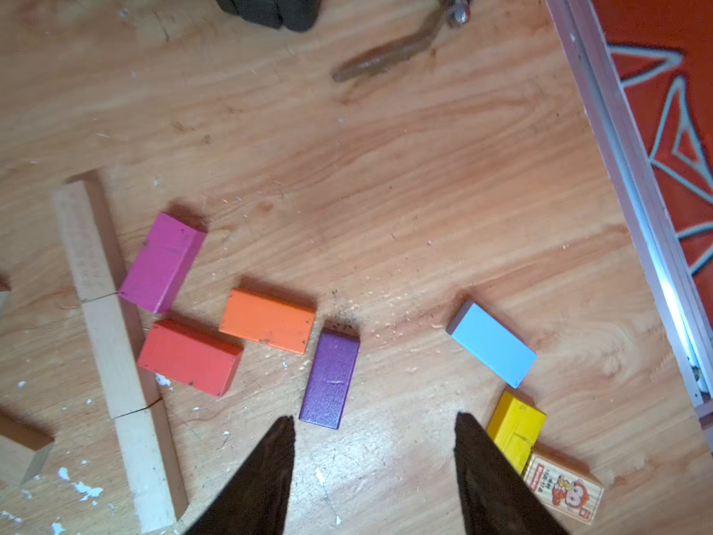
**How long is the wooden block @ column 182, row 353?**
In real life, the wooden block @ column 182, row 353 is about 63 mm long.

**How long is the purple block @ column 149, row 288 at its longest point?**
The overall length of the purple block @ column 149, row 288 works out to 60 mm.

**what length is the orange block @ column 259, row 318**
Taking its longest dimension, the orange block @ column 259, row 318 measures about 61 mm.

**How far into the scene is the orange block @ column 259, row 318, counting from the camera?**
The image puts the orange block @ column 259, row 318 at a depth of 211 mm.

